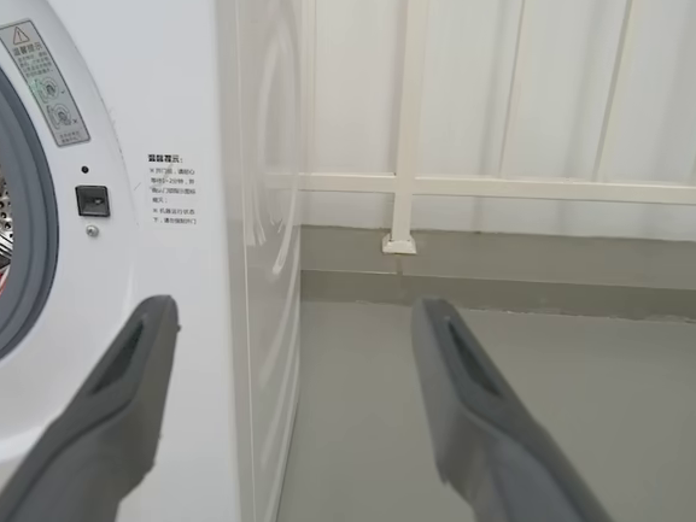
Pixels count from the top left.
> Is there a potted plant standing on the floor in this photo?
No, there is no potted plant on the floor.
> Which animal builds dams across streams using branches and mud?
The beaver
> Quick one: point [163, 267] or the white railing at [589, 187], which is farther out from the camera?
white railing at [589, 187]
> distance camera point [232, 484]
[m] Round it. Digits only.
0.5
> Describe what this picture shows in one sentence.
A grey two-fingered gripper is in front of a white front-loading machine with Chinese labels, beside a smooth grey floor and a pale railing against a white background.
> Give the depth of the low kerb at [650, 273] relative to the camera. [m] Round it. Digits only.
1.3
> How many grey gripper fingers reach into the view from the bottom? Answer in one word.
Two
